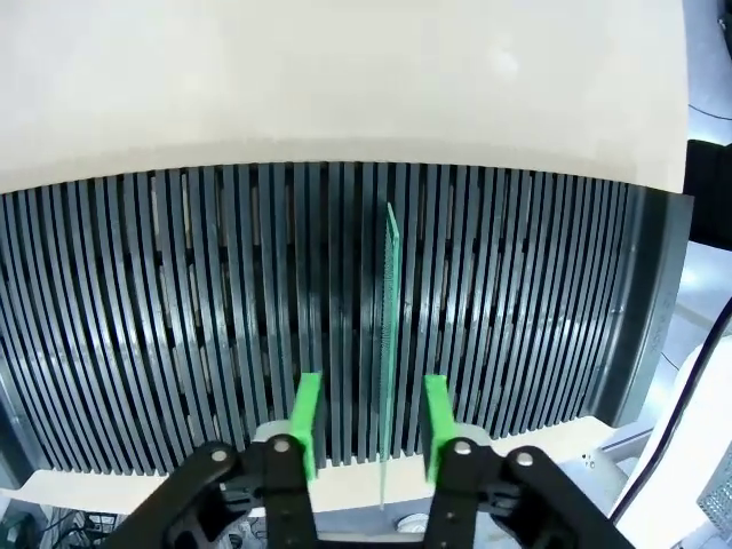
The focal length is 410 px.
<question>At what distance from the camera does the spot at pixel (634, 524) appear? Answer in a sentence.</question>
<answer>The camera is 448 millimetres from the spot at pixel (634, 524).</answer>
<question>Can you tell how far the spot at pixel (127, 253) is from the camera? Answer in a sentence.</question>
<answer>It's about 174 millimetres away.</answer>
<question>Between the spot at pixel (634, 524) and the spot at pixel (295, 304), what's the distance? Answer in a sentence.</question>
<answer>It's about 617 millimetres.</answer>
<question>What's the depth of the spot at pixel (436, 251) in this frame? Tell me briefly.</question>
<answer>Depth: 206 millimetres.</answer>
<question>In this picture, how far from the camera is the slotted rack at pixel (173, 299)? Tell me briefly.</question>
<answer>Approximately 183 millimetres.</answer>
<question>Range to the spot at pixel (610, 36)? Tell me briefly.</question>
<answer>206 millimetres, roughly.</answer>
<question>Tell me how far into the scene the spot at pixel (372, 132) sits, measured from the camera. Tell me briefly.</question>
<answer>About 200 millimetres.</answer>
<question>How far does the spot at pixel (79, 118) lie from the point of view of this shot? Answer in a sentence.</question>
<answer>I'd estimate 162 millimetres.</answer>
